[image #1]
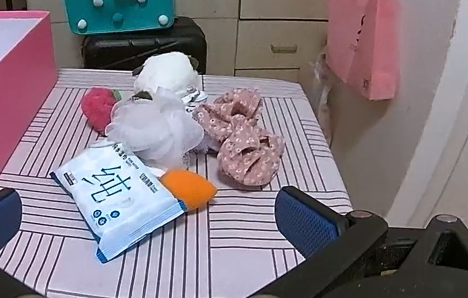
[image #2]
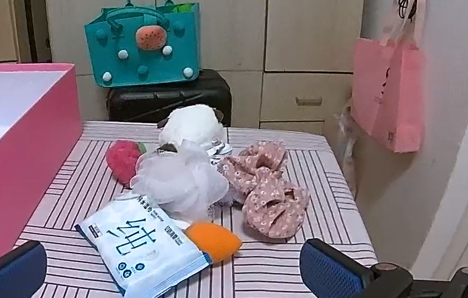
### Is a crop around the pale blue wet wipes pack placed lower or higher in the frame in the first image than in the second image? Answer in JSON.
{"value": "higher"}

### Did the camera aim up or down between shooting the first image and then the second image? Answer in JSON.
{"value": "up"}

